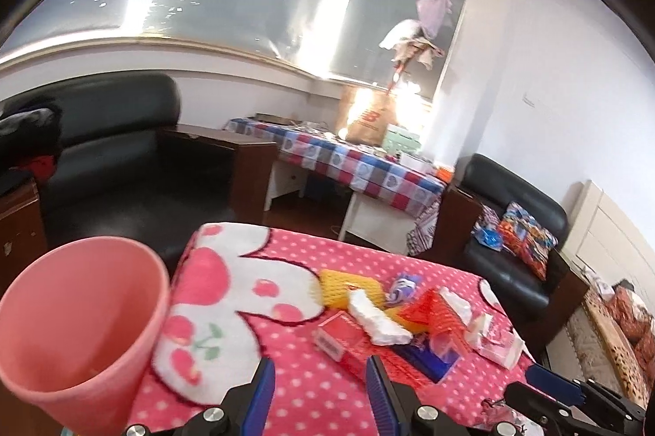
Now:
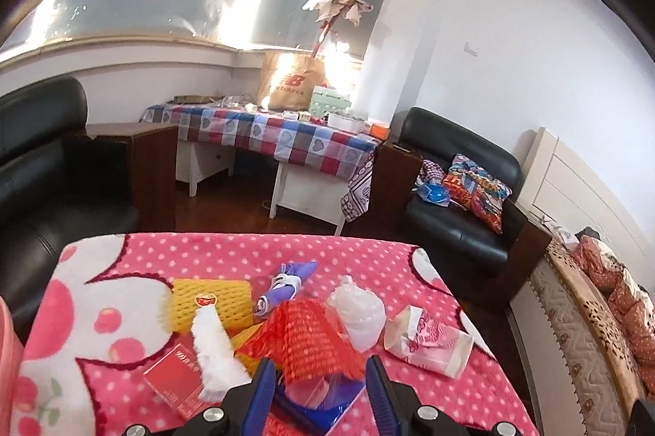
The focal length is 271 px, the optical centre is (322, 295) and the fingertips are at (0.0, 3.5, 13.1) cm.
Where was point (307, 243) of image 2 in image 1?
[410, 262]
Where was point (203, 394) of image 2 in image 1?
[374, 339]
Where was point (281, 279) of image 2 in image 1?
[403, 282]
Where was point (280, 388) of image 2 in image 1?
[413, 349]
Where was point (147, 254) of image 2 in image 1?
[291, 246]
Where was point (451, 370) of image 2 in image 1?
[507, 363]
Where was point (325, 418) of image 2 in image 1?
[441, 370]
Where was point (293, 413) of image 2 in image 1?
[418, 367]
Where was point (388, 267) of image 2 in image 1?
[464, 289]
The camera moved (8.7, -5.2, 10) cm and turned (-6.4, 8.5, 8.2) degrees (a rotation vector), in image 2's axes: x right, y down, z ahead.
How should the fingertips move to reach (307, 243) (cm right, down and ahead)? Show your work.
Match in image 1: (410, 262)
Lens distortion: too large to triangulate
Depth by eye ≈ 33.6 cm
Right of the camera ≈ -1.9 cm
Down from the camera ≈ -6.6 cm
Offset = (right, down, depth) - fingertips = (-1.9, -6.6, 33.6) - (0.0, 3.5, 13.1) = (-1.9, -10.1, 20.5) cm
Between the fingers? no
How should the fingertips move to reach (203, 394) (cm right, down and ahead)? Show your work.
Match in image 1: (374, 339)
Lens distortion: too large to triangulate
Depth by eye ≈ 14.2 cm
Right of the camera ≈ -7.1 cm
Down from the camera ≈ 5.8 cm
Offset = (right, down, depth) - fingertips = (-7.1, 5.8, 14.2) - (0.0, 3.5, 13.1) = (-7.1, 2.3, 1.1) cm
Between the fingers? no
